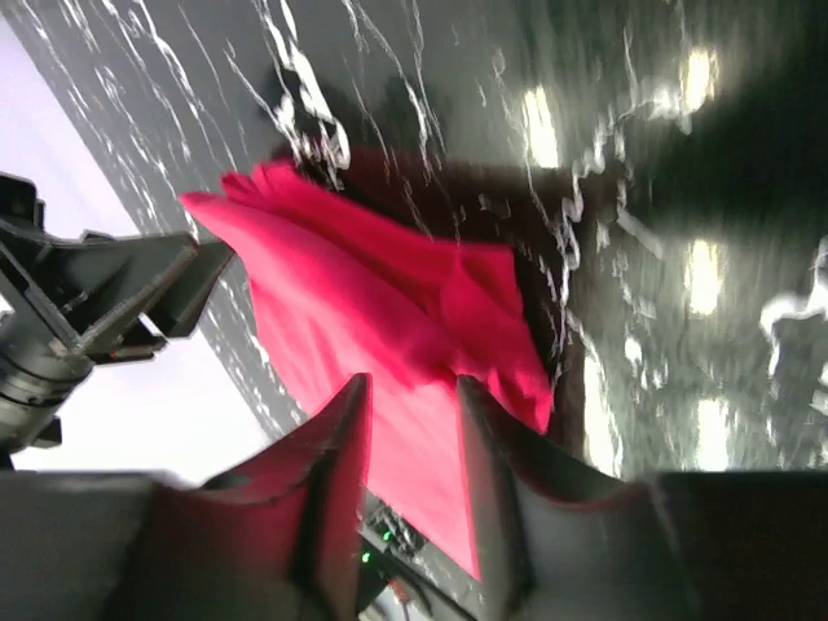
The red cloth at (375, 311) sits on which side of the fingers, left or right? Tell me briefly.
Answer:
Left, no doubt.
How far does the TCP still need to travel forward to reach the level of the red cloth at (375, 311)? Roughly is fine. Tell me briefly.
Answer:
5 cm in the pointing direction.
